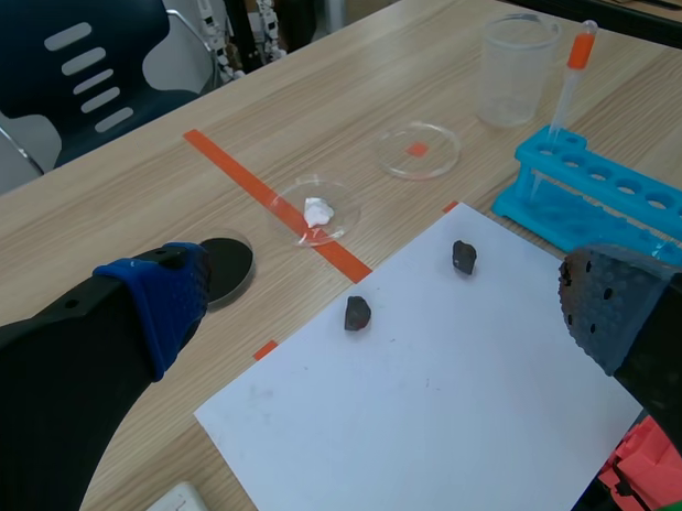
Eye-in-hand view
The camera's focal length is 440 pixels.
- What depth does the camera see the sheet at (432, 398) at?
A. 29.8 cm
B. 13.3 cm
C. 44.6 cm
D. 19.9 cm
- A
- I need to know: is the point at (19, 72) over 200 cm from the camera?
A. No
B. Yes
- A
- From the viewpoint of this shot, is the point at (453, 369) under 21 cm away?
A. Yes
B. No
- B
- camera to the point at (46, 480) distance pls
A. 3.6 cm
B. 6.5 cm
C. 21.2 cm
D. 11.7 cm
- B
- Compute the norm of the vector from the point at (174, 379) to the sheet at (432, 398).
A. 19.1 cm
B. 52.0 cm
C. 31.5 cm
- A
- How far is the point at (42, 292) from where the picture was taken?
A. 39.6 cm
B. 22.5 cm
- A
